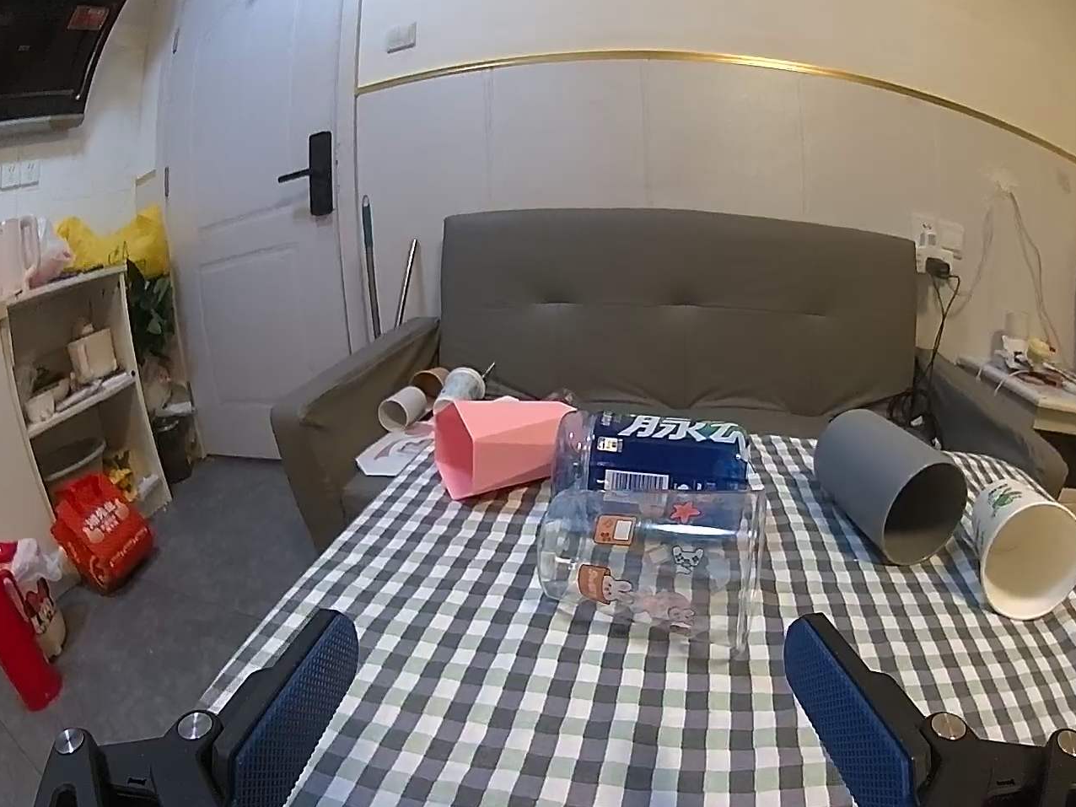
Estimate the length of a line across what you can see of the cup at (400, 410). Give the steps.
True size ≈ 11.3 cm
Opposite edges: (380, 423), (425, 394)
Apparent size = sqrt((425 - 380)^2 + (423 - 394)^2) = 54 px
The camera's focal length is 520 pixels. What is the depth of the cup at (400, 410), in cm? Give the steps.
Distance from the camera = focal length * true size / apparent size = 520 * 11.3 / 54 = 108.8 cm
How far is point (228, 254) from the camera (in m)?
1.343
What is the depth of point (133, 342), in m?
1.273
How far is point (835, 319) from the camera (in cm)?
105.9
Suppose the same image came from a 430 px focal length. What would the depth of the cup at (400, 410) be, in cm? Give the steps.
Distance from the camera = focal length * true size / apparent size = 430 * 11.3 / 54 = 90.0 cm
